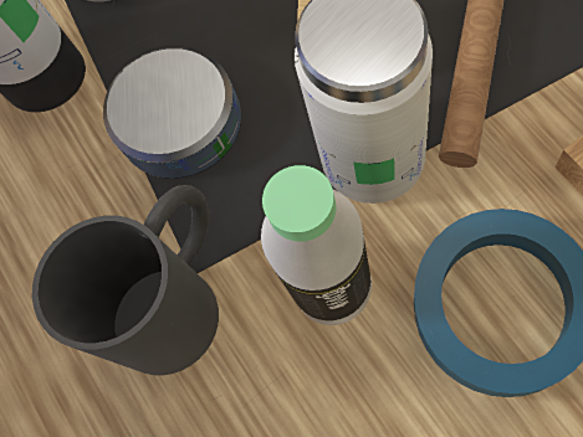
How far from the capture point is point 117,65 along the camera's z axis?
0.520 m

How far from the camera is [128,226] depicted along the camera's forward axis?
1.218 ft

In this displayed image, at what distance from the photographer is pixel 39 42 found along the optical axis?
18.24 inches

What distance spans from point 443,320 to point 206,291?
14.0 centimetres

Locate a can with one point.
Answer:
(173,112)

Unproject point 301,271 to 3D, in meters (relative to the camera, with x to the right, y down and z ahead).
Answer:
(0.005, 0.024, 0.329)

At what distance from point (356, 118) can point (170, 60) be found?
0.183 m

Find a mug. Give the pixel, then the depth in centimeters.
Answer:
(122, 287), 45.0 centimeters

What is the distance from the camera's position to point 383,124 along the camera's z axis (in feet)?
1.136

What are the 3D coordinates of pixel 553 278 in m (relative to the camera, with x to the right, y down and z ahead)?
(0.162, 0.038, 0.426)

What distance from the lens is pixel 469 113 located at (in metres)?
0.440

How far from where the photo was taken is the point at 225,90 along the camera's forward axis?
0.461 metres

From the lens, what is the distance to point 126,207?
48.4 cm

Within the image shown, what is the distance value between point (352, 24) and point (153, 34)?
9.42 inches

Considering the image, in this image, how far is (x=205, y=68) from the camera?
468 millimetres
